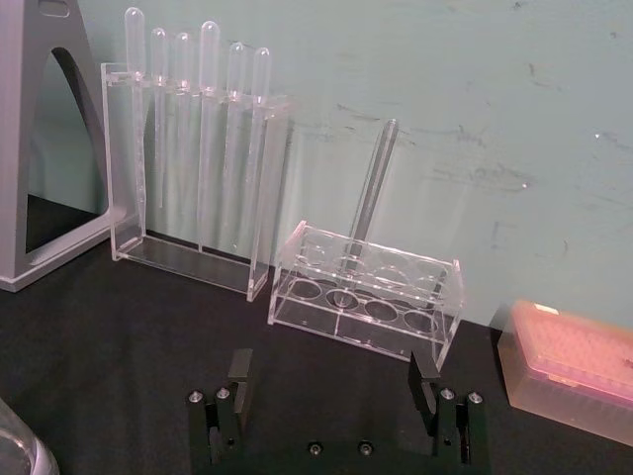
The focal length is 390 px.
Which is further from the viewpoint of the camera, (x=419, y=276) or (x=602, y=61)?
(x=419, y=276)

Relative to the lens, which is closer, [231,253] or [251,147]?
[251,147]

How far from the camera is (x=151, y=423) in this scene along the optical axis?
247 millimetres

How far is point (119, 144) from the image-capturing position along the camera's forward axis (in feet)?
1.204

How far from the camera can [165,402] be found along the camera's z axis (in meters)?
0.262

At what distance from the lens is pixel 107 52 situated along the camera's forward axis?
392 millimetres

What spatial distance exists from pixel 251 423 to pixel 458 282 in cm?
19.9

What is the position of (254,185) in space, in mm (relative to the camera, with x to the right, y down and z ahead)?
(-56, -49, 368)

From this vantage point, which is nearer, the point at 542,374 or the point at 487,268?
the point at 542,374

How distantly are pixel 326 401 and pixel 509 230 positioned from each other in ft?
0.745

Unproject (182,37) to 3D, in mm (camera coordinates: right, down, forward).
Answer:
(-104, -158, 305)

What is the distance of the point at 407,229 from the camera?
386 millimetres

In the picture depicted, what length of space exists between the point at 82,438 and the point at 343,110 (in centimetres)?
31.3

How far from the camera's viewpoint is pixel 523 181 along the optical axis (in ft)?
1.113

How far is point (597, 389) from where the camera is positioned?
0.934 feet

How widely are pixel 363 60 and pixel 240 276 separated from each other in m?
0.238

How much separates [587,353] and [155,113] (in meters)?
0.438

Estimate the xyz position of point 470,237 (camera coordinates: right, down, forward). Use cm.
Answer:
(15.0, 0.0, 37.3)

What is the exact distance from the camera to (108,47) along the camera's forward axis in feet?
1.276

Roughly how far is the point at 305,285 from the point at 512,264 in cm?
20.3

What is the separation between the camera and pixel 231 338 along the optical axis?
32.6 cm
